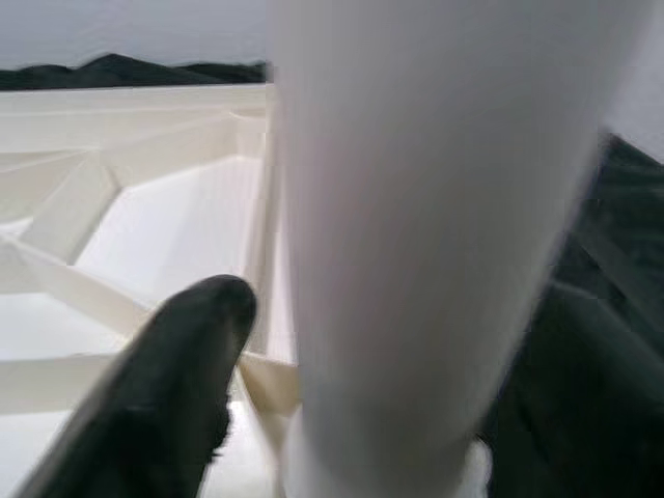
**Question:** How far apart are pixel (327, 463) and pixel (396, 390) in real space, point to point? A rough figure will do. Reply in plain English.
**Answer:** Somewhere around 28 millimeters.

**Question:** Depth-wise, which is further back, pixel (426, 178) or pixel (51, 193)? Reply in plain English.
**Answer:** Pixel (51, 193) is further away.

**Question:** depth from camera for pixel (327, 463)
A rough figure will do. Reply in plain English.
**Answer:** 79 millimeters.

